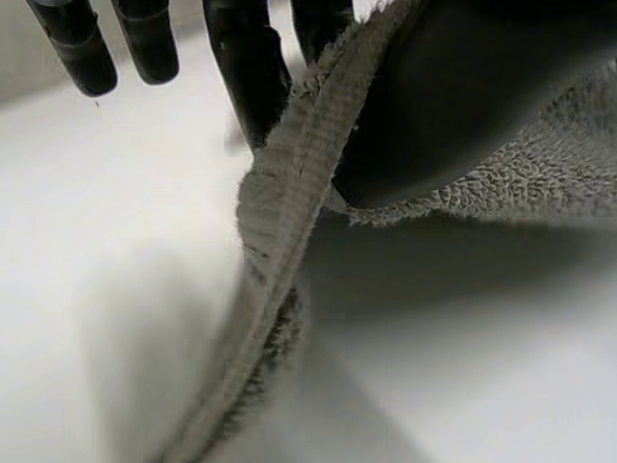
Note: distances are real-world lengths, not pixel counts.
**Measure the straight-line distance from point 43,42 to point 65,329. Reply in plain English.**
That's roughly 502 mm.

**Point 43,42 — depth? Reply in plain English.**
Around 632 mm.

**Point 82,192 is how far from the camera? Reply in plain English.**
Its depth is about 407 mm.

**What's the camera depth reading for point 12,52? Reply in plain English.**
Around 619 mm.

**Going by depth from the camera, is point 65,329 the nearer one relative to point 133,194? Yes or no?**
Yes

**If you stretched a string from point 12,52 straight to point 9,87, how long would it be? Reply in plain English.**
Around 45 mm, point to point.

